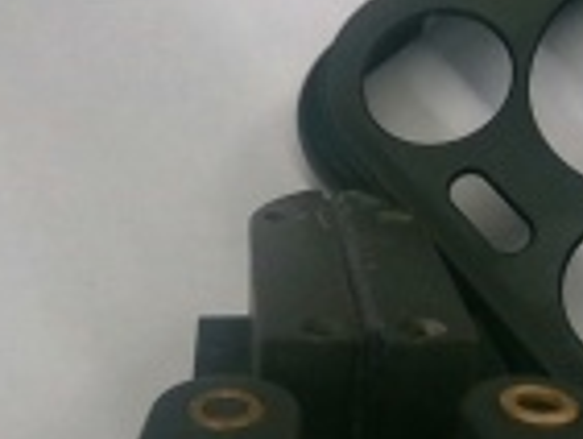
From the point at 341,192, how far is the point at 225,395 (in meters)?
0.044

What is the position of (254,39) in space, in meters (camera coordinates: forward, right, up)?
(0.135, -0.006, 0.026)

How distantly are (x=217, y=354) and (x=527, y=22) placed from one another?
5.6cm

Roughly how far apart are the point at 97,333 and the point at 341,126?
0.148ft

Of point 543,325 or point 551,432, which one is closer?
point 551,432

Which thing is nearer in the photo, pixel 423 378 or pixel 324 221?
pixel 423 378

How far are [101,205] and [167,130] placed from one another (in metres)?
0.015

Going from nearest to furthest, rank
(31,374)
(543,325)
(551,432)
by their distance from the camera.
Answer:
(551,432) → (543,325) → (31,374)

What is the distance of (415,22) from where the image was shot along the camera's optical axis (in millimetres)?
117

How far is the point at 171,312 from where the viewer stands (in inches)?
4.82

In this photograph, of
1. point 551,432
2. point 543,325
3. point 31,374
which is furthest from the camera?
point 31,374

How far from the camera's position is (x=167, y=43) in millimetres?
139

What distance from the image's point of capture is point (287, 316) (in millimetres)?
78

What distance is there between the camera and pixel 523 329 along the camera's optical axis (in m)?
0.096

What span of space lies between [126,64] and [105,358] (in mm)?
46

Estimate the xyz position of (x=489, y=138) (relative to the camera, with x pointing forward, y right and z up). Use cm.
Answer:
(10.5, 2.3, 0.9)

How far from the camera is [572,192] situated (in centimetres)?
10.0

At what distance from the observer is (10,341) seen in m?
0.128

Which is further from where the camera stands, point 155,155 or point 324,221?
point 155,155

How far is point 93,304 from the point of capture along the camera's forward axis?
0.415 feet

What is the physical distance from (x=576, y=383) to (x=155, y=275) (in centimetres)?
5.9

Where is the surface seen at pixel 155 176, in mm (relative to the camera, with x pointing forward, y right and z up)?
(131, -20, 6)

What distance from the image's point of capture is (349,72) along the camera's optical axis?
113 millimetres
